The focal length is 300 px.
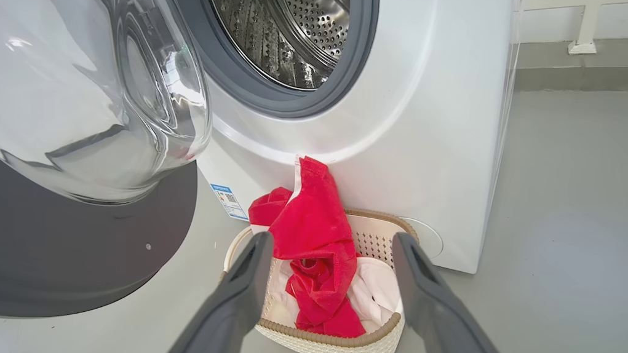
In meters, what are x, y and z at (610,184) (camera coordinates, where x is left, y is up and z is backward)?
(-0.636, -0.013, -0.619)

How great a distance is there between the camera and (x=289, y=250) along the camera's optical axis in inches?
19.06

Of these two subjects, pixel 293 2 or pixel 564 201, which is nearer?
pixel 564 201

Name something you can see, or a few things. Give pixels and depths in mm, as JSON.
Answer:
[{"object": "bare steel drum", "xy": [293, 19], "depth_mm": 834}, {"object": "basket", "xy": [348, 349], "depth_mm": 370}, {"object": "small blue label", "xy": [229, 200], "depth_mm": 763}]

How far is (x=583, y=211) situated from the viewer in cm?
58.1

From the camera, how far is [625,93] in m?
0.87

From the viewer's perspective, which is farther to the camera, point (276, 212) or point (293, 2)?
point (293, 2)

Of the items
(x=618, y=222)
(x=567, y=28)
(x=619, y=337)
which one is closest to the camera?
(x=619, y=337)

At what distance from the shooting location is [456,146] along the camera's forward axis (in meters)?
0.38

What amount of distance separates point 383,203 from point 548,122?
2.210ft

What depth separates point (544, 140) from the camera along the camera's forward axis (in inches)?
31.11

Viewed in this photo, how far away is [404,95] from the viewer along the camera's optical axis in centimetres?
38.4

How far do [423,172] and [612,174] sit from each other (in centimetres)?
54.4

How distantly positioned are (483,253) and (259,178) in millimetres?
466

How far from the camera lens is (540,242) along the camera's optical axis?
1.799ft

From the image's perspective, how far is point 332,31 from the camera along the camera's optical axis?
78.7cm

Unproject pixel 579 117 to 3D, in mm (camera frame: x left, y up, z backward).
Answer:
(-740, 167, -834)

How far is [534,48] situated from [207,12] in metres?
1.12
